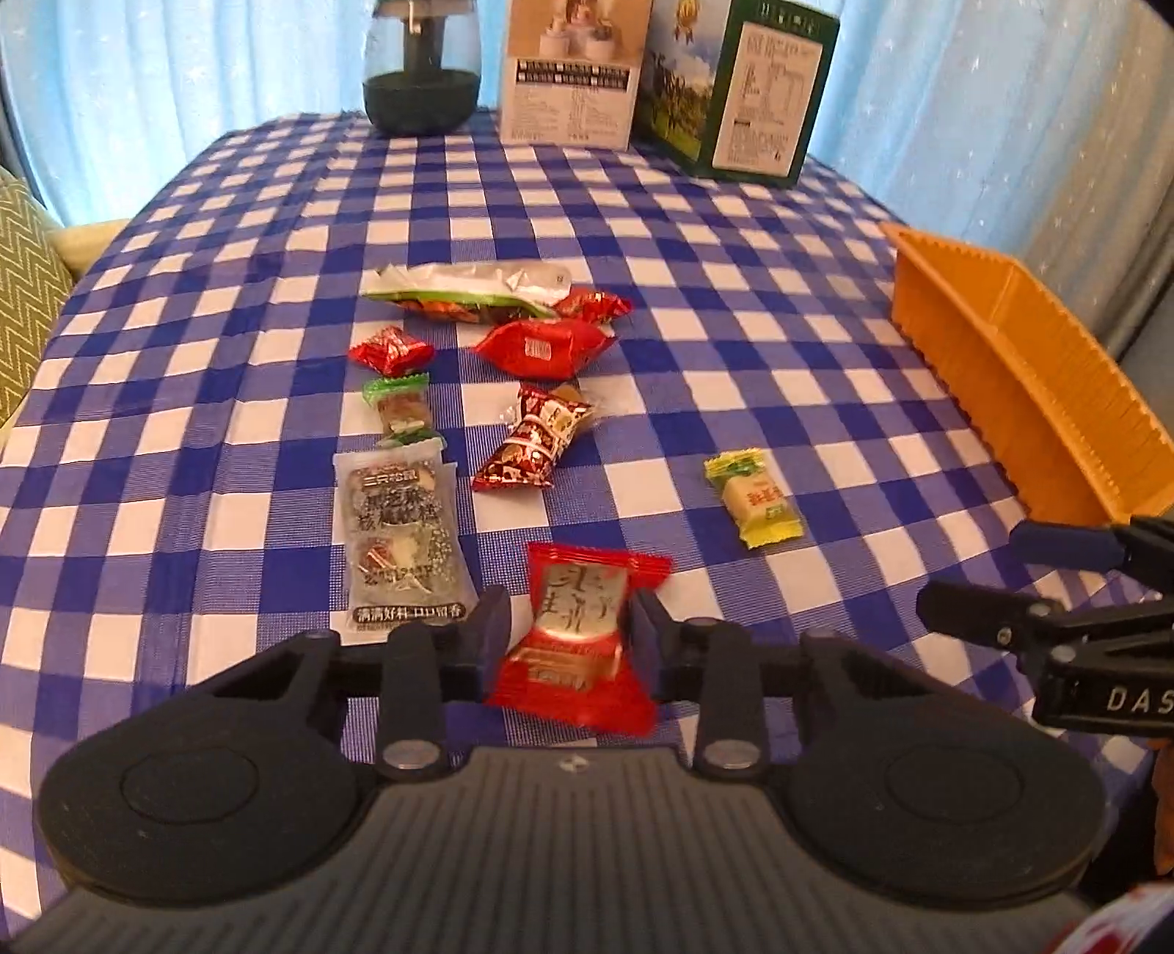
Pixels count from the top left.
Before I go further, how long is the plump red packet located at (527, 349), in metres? 0.062
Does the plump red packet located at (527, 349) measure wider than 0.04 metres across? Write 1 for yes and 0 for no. 0
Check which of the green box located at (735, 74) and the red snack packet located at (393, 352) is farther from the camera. green box
